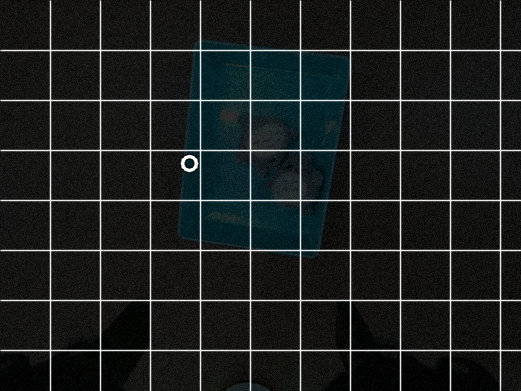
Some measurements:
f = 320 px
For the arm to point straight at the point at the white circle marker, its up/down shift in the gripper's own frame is 9.0 cm up.
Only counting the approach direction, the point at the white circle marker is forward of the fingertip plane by 38.5 cm.
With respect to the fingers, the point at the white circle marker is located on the left.
